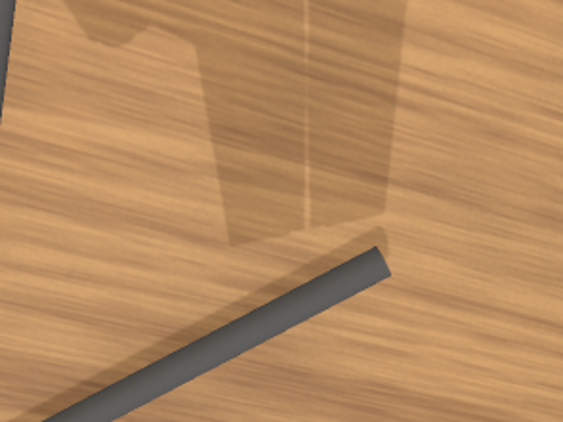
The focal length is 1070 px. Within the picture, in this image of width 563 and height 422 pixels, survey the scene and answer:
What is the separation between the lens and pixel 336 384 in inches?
7.06

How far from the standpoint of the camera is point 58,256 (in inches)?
6.28

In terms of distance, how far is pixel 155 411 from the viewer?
0.174 meters

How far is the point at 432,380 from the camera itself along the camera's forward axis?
0.601ft

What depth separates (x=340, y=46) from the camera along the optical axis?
0.157 meters

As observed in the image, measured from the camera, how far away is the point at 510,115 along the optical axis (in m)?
0.167
